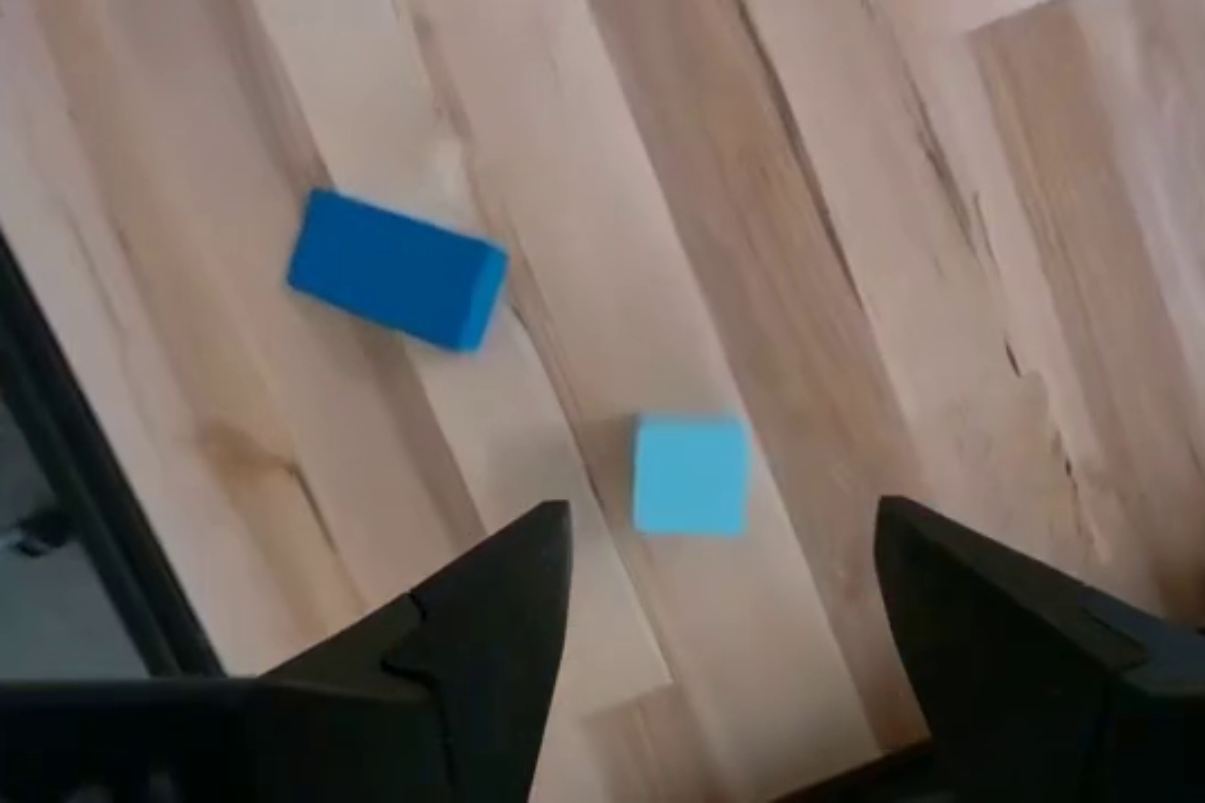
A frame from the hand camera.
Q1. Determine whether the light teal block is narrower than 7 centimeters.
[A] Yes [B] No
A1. A

